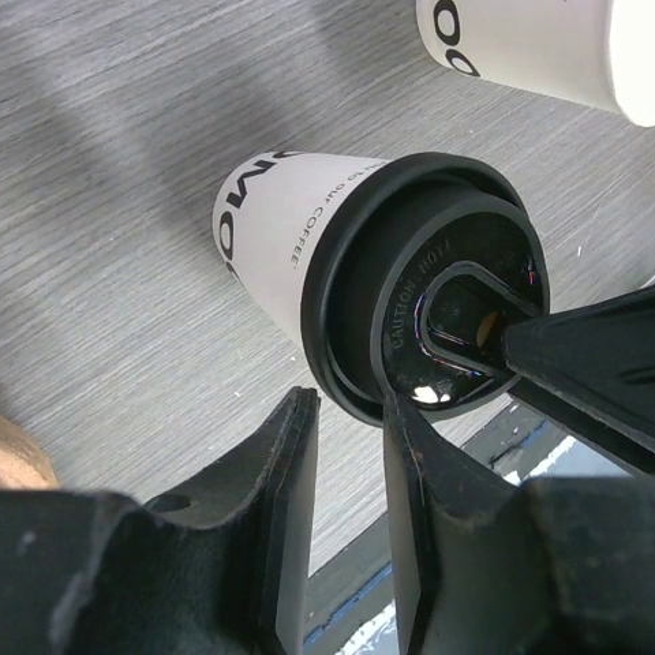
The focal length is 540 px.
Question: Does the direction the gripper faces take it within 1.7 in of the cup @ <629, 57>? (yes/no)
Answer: No

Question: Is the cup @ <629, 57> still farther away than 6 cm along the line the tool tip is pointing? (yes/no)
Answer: Yes

